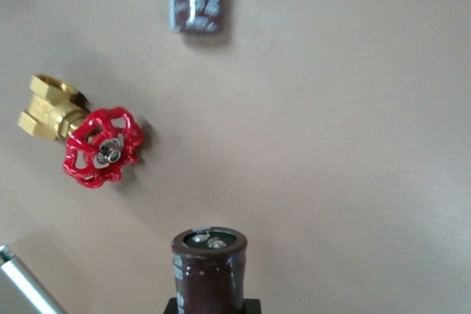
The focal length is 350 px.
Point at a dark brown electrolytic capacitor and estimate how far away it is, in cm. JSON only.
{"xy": [208, 294], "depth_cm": 12.9}
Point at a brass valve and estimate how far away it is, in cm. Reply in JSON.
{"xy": [91, 144], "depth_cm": 18.5}
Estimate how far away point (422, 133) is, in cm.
19.9
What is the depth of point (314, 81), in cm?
20.0
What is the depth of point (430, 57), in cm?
18.8
